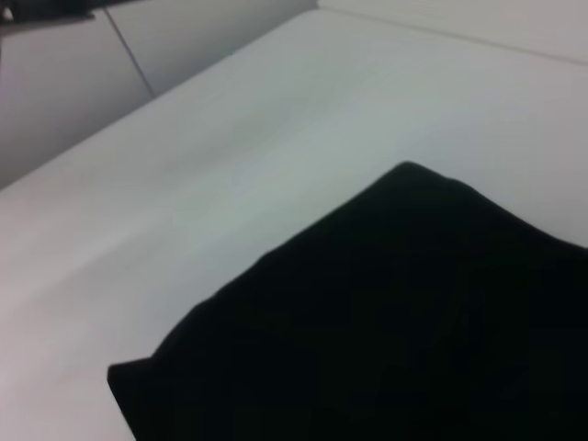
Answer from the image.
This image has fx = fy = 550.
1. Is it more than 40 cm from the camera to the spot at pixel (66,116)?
yep
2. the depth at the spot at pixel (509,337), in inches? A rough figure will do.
Maybe 10 in.
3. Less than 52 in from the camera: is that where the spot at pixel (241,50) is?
yep
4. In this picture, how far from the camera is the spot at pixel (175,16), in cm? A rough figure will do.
I'd estimate 67 cm.
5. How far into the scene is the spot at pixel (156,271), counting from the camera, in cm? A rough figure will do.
38 cm from the camera.
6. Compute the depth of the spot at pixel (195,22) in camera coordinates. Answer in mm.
Its depth is about 687 mm.
